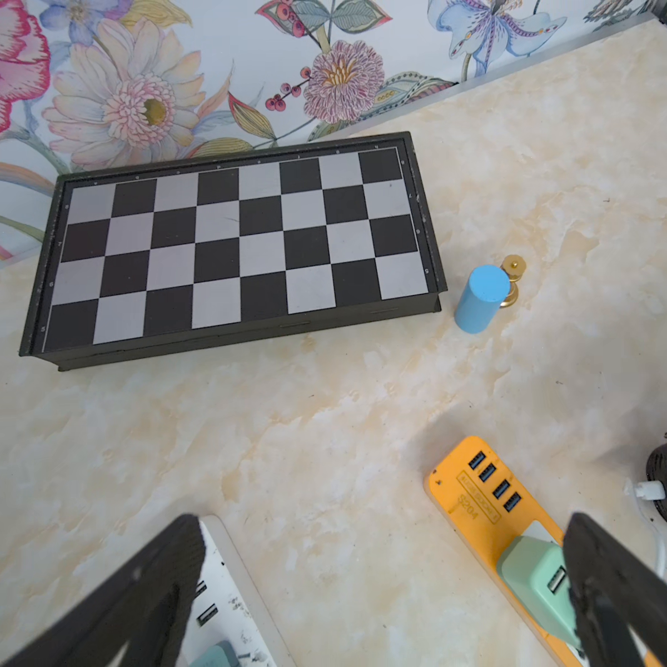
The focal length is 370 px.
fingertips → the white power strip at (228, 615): 7.6 inches.
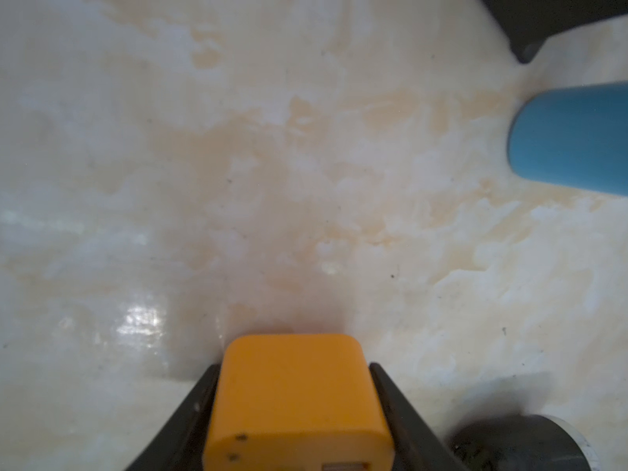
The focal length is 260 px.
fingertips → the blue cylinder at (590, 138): 4.4 inches.
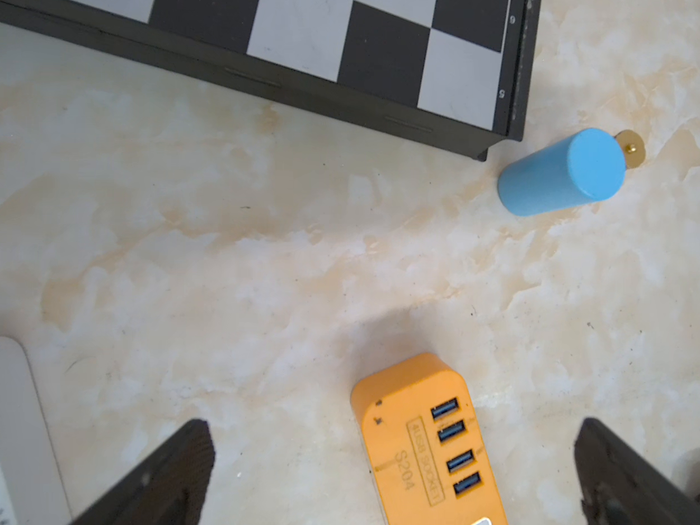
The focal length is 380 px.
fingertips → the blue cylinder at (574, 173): 4.7 inches.
